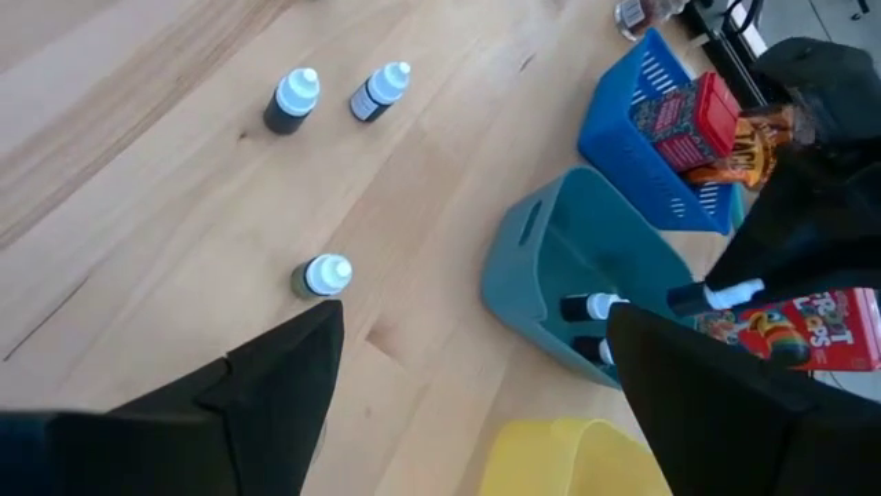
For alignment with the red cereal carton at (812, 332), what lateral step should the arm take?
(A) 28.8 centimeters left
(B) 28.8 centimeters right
B
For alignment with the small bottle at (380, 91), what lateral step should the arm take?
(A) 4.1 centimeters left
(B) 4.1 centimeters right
A
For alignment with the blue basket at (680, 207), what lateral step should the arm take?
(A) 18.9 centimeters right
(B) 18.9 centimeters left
A
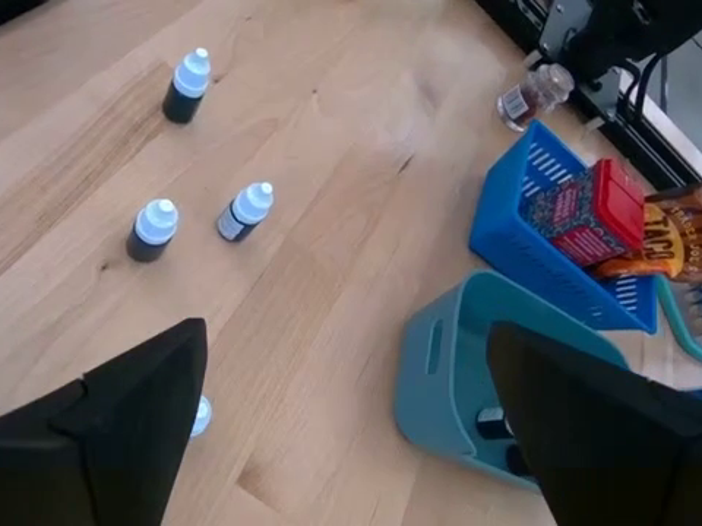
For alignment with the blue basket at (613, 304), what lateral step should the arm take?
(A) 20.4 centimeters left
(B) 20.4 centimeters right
B
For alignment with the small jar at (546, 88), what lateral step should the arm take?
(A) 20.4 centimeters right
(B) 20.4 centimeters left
A
